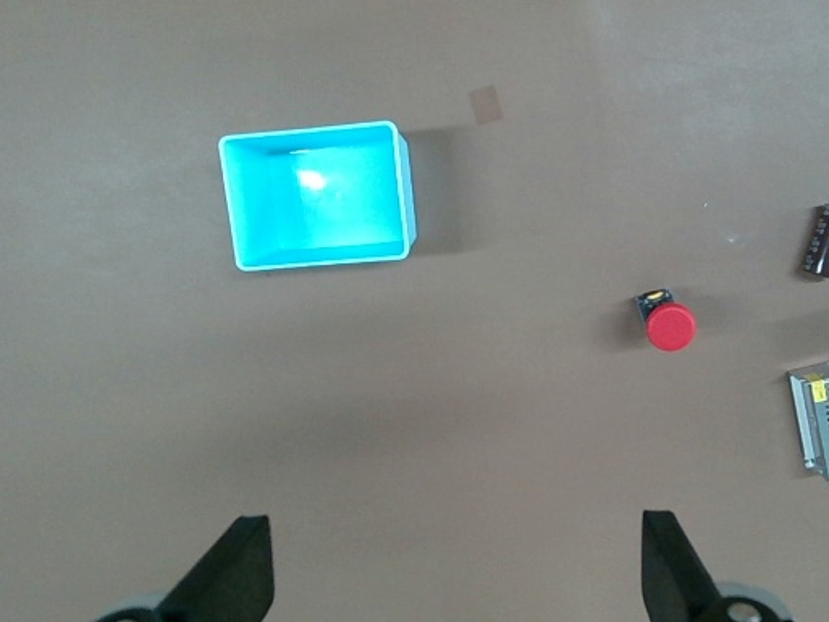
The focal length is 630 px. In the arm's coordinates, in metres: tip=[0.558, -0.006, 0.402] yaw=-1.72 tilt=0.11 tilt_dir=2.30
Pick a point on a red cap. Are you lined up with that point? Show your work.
Red cap: pixel (673, 323)
Spot straight below the gripper: (520, 281)
Offset right in the image ≈ 0.122 m
Offset up in the image ≈ -0.023 m
Image right, in the arm's axes = (cos(yaw), sin(yaw)) = (cos(-1.72), sin(-1.72)) = (-0.149, -0.989)
Image up, in the arm's axes = (-sin(yaw), cos(yaw)) = (0.989, -0.149)
Move = offset right · image right + offset up · image up = 0.122 · (-0.149, -0.989) + (-0.023) · (0.989, -0.149) = (-0.041, -0.117) m
New position = tip + move = (0.558, -0.006) + (-0.041, -0.117) = (0.517, -0.123) m
Length of the move = √((-0.041)² + (-0.117)²) = 0.124 m
Lined up (within 0.02 m)? 0.124 ≥ 0.02, so no
